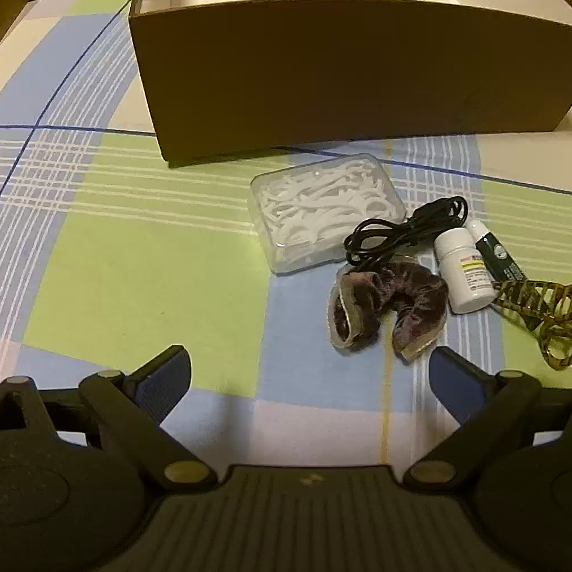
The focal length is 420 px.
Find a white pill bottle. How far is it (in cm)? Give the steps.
Pixel: (464, 271)
Endpoints: (450, 229), (477, 311)
Size in pixels = √((477 - 450)² + (311 - 229)²) = 86 px
Real size ≈ 5.1 cm
Depth = focal length · real size / size in pixels = 420 · 5.1 / 86 = 24.9 cm
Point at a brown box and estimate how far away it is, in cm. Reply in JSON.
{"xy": [364, 78], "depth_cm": 24.1}
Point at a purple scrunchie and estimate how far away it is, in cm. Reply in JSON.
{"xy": [386, 305], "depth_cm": 22.2}
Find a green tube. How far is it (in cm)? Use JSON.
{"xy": [496, 258], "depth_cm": 25.0}
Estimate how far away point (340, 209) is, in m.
0.24
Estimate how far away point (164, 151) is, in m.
0.26
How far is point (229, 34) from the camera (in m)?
0.19
